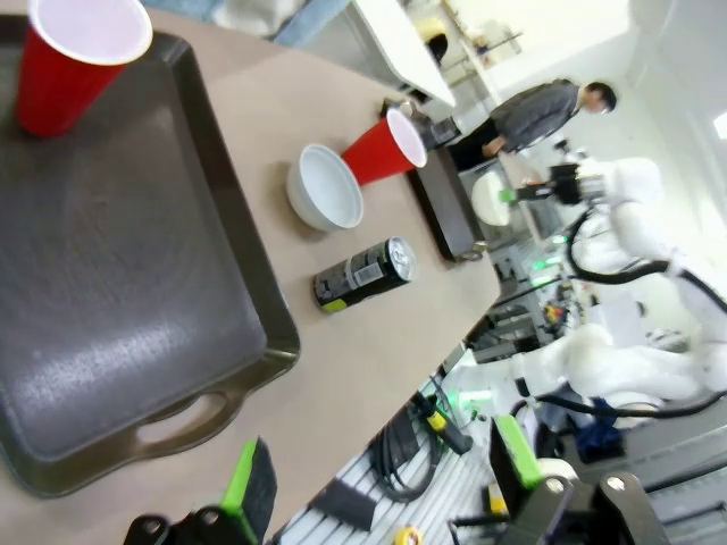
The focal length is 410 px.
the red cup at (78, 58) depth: 190 millimetres.
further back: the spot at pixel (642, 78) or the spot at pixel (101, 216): The spot at pixel (642, 78).
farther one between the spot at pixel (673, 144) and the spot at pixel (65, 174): The spot at pixel (673, 144).
